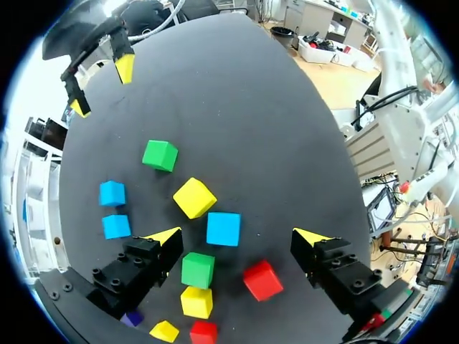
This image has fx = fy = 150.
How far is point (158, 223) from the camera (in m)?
0.167
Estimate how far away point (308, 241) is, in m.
0.079
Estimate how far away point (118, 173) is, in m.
0.187
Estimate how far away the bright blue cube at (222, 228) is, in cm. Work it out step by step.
Physical span ~ 3.0 cm
Edge pixels: (207, 228), (240, 230)
Span in pixels = sqrt((240 - 207)**2 + (230 - 228)**2) = 33 px
Depth = focal length * physical span / span in pixels = 150 * 3.0 / 33 = 13.6 cm
